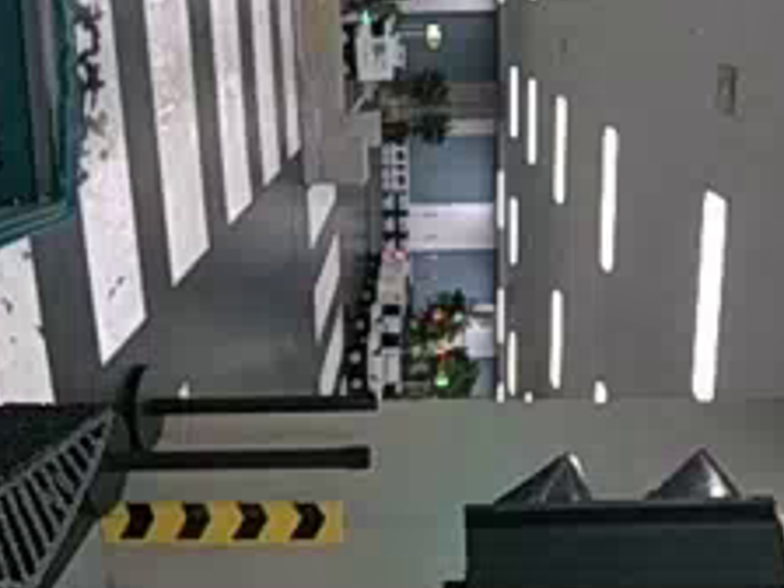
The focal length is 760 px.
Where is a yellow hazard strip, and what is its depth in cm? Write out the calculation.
Pixel: (225, 519)
Endpoints: (103, 523), (344, 523)
Span in the image = 344 - 103 = 241 px
Physical span ≈ 78.5 cm
Distance = focal length · physical span / span in the image = 760 · 78.5 / 241 = 247.6 cm
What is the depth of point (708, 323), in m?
4.227
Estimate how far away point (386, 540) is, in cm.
244.9
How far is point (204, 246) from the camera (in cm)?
365.0
